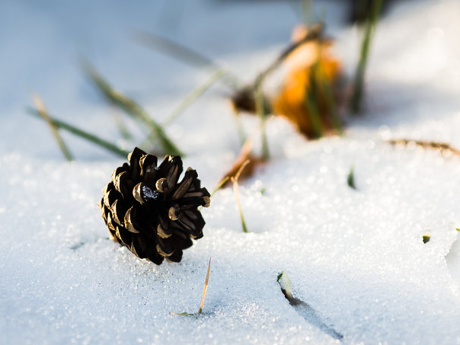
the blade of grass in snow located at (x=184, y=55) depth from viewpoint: 300 millimeters
